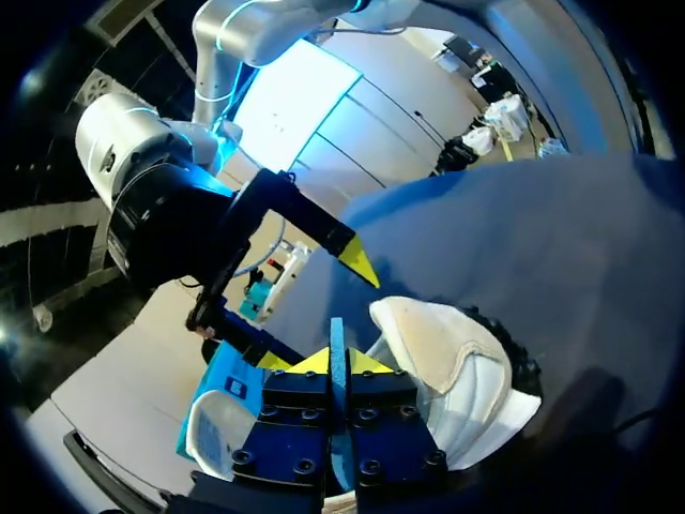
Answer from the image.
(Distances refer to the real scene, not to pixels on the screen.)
straight-line distance the spot at pixel (246, 280) to the spot at pixel (434, 94): 2.97 metres.
the spot at pixel (313, 193) to the spot at pixel (255, 242) straight line: 0.81 metres.
the spot at pixel (383, 110) z-depth: 1.89 metres.
closest between the spot at pixel (313, 193) and the spot at pixel (170, 182): The spot at pixel (170, 182).
camera range to the spot at pixel (246, 280): 2.41 metres.
